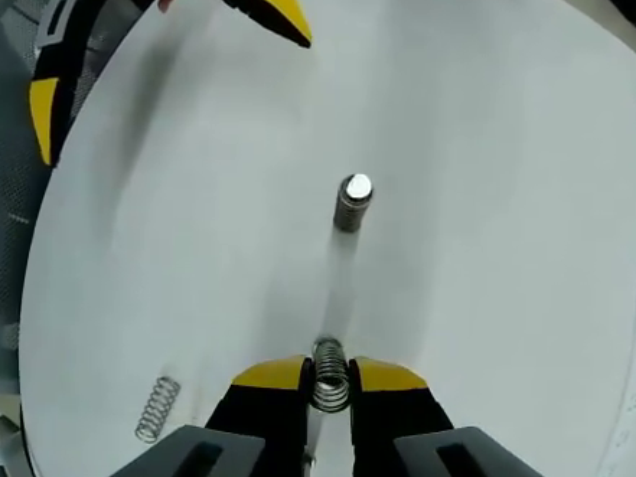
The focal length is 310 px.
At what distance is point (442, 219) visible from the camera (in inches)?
7.16

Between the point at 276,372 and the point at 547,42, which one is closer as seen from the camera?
the point at 276,372

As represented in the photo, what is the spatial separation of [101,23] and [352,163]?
0.311m

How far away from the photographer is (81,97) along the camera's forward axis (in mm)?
217

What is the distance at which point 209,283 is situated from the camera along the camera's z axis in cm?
17.5

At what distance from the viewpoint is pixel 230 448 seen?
0.172ft

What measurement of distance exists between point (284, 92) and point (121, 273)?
6.71 inches

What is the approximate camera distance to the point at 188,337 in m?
0.168

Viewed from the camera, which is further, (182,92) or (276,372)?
(182,92)

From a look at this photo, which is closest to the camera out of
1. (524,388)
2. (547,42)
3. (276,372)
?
(276,372)

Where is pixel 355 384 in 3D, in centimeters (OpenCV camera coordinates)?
(1.2, 4.8, 9.2)

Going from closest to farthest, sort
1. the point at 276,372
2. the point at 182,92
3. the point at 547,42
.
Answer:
the point at 276,372, the point at 182,92, the point at 547,42

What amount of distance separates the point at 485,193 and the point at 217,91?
20.8 centimetres

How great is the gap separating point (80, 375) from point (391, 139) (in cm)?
28.6

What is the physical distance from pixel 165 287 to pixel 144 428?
0.101 meters

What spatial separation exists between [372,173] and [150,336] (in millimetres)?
177

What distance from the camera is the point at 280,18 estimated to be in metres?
0.138

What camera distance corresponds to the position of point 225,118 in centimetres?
19.7

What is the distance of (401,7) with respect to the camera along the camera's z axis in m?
0.225

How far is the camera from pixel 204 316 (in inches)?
6.73

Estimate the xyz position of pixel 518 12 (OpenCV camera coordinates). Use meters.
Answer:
(0.245, -0.275, 0.234)

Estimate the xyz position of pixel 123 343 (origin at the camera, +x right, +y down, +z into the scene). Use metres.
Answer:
(-0.130, 0.072, 0.166)
